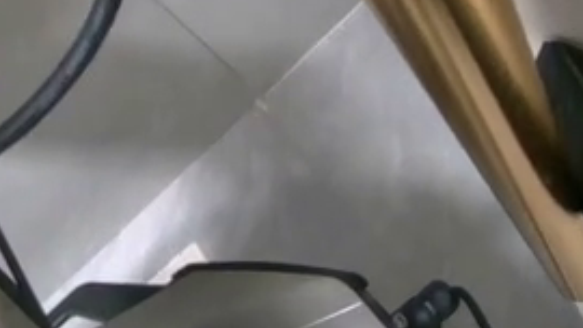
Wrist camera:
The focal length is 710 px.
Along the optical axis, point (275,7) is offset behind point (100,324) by 176 mm.
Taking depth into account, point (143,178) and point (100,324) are 306 mm apart.
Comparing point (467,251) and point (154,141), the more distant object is point (154,141).
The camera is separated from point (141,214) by 943 mm.
